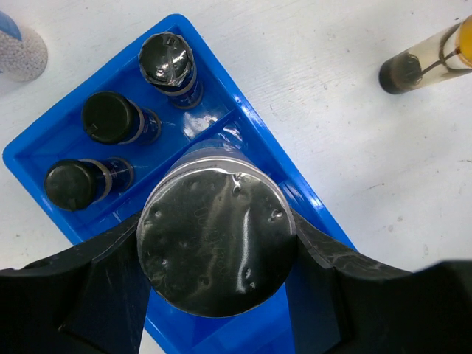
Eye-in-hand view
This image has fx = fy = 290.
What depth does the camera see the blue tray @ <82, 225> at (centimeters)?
Roughly 26.7 cm.
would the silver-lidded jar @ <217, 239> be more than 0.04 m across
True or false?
True
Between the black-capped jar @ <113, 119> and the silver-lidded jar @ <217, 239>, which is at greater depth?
the black-capped jar
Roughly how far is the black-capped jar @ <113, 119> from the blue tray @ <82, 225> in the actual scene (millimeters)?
I'd say 111 mm.
